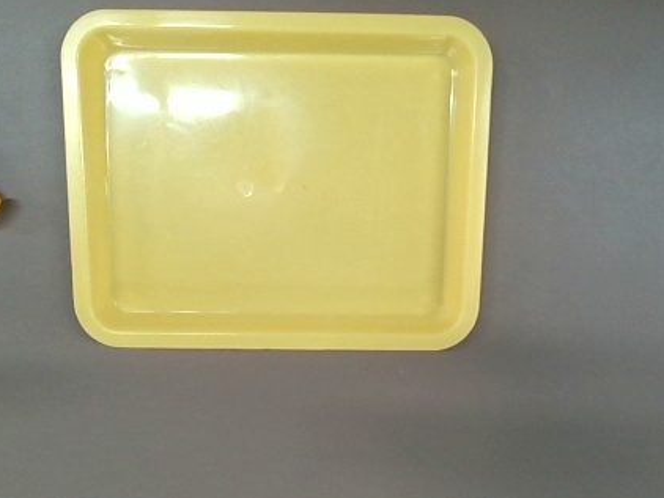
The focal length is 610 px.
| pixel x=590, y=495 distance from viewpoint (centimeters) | 55 |
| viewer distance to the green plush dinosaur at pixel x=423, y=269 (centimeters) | Can't see any green plush dinosaur. |
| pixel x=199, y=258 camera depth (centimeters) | 52 |
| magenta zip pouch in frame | No. |
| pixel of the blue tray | Not in this picture. |
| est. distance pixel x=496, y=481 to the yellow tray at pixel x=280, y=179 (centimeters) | 33 |
